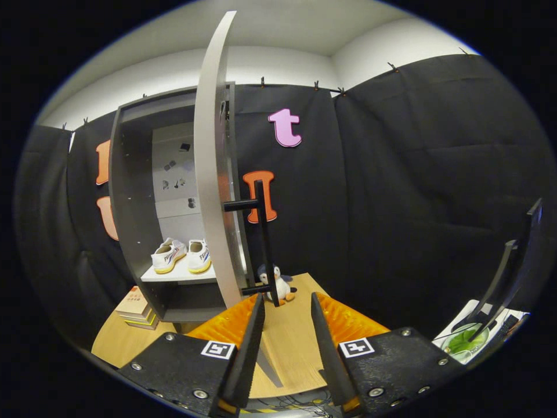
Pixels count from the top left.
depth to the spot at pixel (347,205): 115.9 cm
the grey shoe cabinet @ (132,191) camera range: 49.7 cm
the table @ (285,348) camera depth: 44.0 cm
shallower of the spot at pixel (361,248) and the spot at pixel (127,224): the spot at pixel (127,224)
